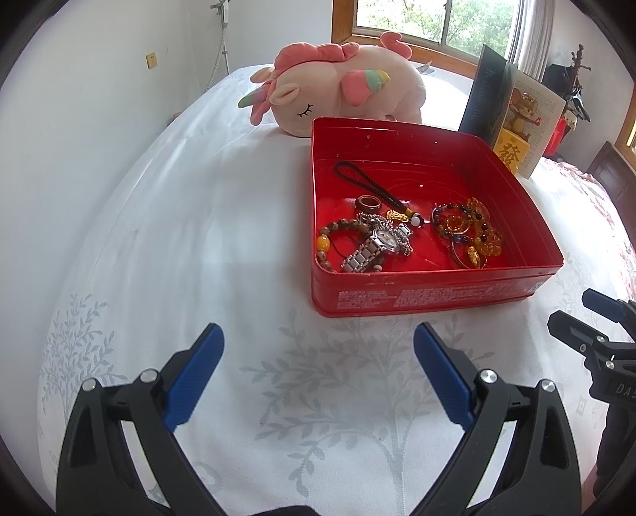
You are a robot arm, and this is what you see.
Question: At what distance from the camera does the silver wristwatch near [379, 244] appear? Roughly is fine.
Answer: 8 inches, roughly.

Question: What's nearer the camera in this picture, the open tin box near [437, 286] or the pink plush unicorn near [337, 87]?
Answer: The open tin box sits closer.

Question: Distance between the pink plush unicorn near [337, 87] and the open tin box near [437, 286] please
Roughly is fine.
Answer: 12 inches

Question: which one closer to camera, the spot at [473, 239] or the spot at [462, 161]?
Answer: It looks like the spot at [473, 239] is nearer.

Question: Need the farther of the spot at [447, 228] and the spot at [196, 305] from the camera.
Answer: It would be the spot at [447, 228].

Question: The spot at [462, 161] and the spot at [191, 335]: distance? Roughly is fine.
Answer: They're about 17 inches apart.

